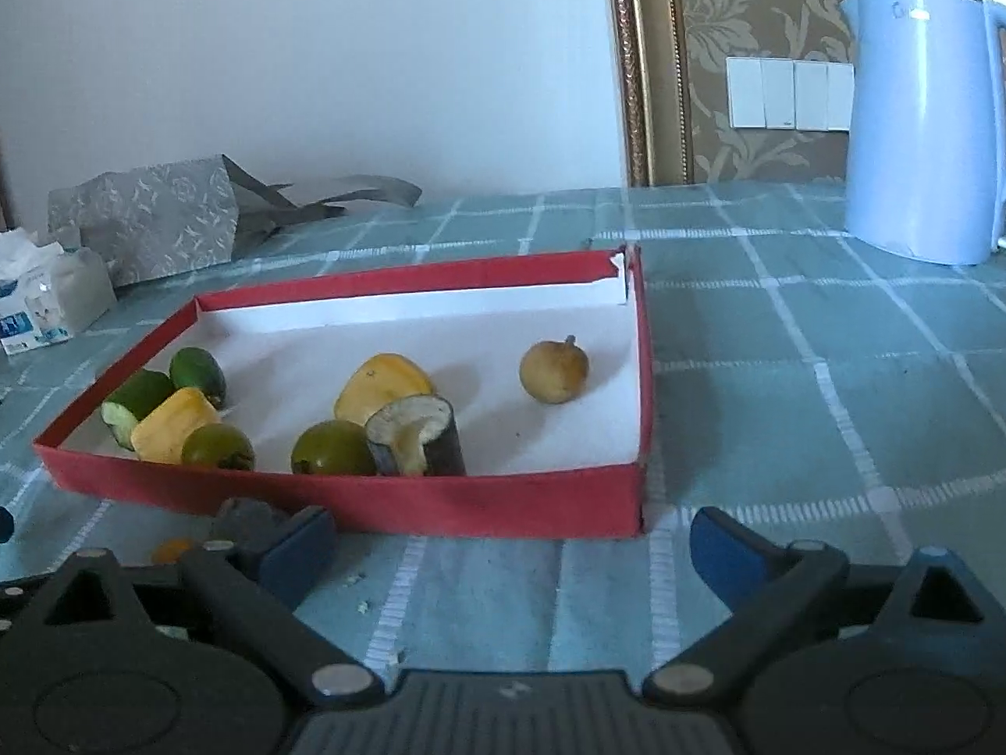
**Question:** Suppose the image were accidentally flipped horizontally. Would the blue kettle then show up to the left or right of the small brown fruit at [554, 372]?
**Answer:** left

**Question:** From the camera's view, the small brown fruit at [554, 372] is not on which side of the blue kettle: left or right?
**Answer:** right

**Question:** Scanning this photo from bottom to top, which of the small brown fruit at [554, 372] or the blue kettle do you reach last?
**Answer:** the blue kettle

